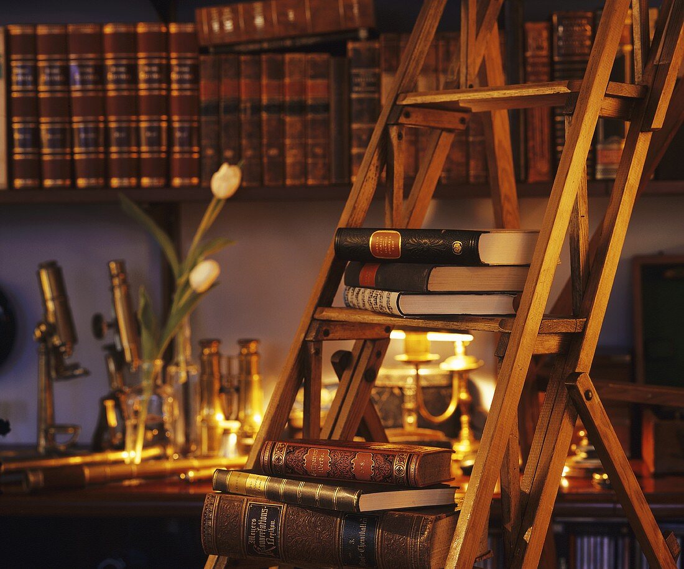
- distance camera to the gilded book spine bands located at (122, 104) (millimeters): 2006
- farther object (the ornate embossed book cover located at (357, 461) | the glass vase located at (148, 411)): glass vase
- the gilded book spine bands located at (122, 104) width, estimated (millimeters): 46
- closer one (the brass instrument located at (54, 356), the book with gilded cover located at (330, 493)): book with gilded cover
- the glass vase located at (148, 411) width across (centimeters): 6.6
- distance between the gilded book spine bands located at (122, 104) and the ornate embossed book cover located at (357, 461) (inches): 30.4
